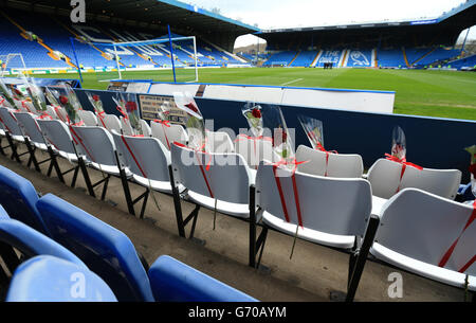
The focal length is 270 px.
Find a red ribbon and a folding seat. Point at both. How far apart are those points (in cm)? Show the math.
Red ribbon: pixel (294, 189), depth ≈ 97.1 cm
Folding seat: pixel (318, 213), depth ≈ 98.2 cm
Difference across the image ≈ 12.8 cm
Depth difference = 98.2 − 97.1 = 1.1 cm
Distance = √(difference across the image² + depth difference²) = √(12.8² + 1.1²) = 12.8 cm
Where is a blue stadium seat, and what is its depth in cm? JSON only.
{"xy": [97, 248], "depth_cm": 64.2}
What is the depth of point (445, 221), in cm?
79.6
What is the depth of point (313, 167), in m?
1.408
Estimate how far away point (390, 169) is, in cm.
123.2
